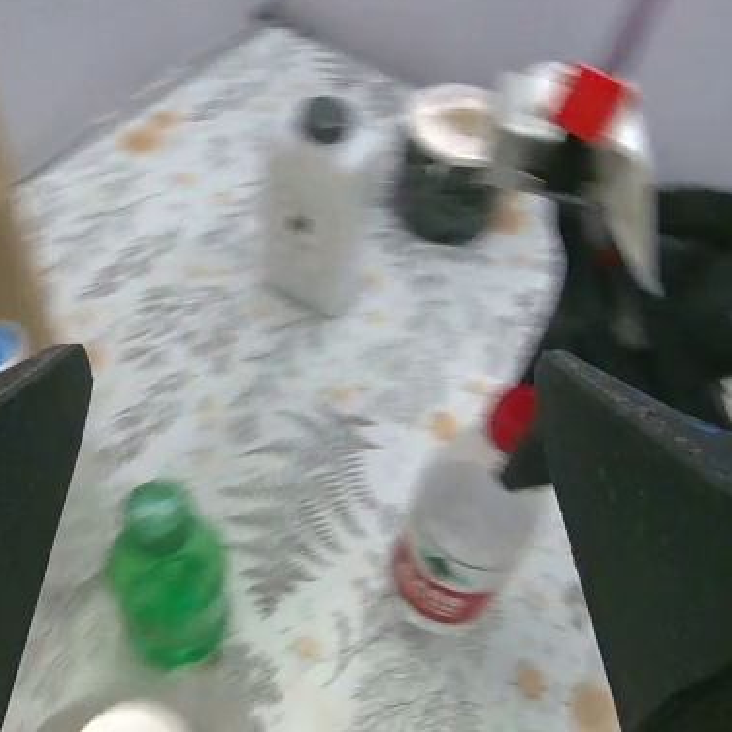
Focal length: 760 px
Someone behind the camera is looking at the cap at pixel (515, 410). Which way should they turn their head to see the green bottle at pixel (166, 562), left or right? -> Left
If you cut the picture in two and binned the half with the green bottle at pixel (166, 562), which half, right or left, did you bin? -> Left
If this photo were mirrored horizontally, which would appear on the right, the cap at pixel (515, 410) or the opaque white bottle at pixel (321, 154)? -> The opaque white bottle
